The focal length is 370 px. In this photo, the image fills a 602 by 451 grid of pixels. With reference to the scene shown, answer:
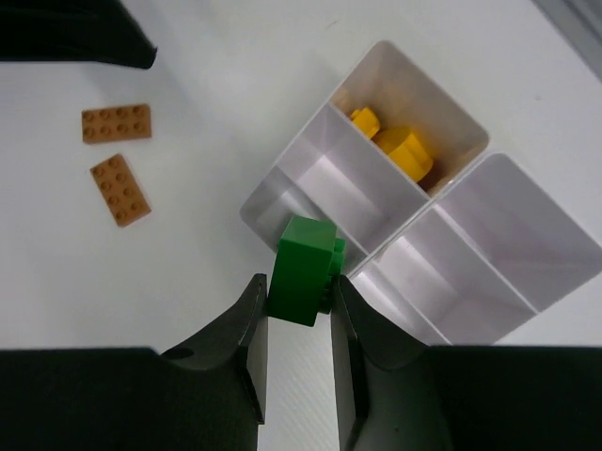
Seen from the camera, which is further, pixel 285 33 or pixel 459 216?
pixel 285 33

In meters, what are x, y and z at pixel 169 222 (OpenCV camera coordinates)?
(-0.130, -0.007, 0.349)

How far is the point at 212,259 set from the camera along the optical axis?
13.59 inches

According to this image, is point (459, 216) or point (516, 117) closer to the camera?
point (459, 216)

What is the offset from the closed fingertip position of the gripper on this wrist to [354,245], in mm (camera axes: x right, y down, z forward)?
(35, -11, 110)

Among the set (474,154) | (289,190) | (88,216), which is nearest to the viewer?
(474,154)

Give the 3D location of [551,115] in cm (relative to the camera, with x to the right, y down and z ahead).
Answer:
(23.8, -11.2, 35.7)

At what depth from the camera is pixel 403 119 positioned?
11.06 inches

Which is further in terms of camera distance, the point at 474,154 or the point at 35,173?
the point at 35,173

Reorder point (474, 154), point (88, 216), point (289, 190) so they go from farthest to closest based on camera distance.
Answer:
point (88, 216)
point (289, 190)
point (474, 154)

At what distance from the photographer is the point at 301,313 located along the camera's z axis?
136 millimetres

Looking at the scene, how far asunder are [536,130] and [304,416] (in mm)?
348

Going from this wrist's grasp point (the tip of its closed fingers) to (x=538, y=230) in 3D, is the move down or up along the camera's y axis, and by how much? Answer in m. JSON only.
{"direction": "up", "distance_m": 0.021}

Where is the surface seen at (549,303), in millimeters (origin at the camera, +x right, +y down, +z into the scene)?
(150, 45, 226)

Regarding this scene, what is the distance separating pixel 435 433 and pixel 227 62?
387 mm

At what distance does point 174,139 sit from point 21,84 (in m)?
0.167

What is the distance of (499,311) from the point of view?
0.262m

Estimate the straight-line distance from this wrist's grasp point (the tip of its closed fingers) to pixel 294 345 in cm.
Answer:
20.5

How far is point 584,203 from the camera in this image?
1.140ft

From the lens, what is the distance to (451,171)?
9.89 inches

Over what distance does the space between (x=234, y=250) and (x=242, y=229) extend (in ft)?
0.067

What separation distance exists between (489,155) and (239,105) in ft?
0.779

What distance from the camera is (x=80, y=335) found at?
0.339 metres

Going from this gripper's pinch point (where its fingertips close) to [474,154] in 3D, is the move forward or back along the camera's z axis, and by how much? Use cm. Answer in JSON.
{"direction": "forward", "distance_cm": 8.0}

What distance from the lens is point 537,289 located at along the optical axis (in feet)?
0.816

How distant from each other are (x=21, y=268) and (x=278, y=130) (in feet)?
0.909

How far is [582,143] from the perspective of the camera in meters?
0.354
